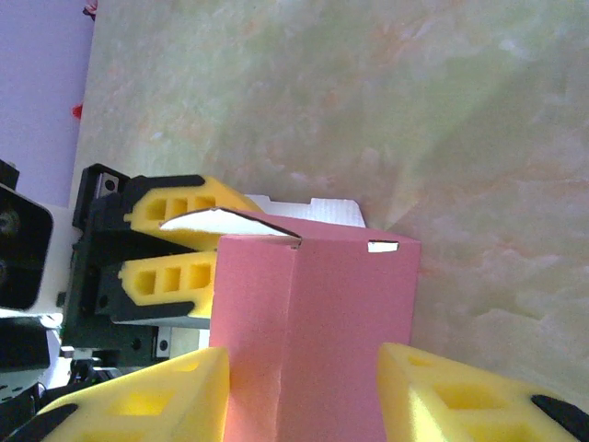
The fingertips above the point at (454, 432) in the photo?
Yes.
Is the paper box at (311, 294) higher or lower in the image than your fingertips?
Higher.
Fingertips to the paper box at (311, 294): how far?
1.8cm.
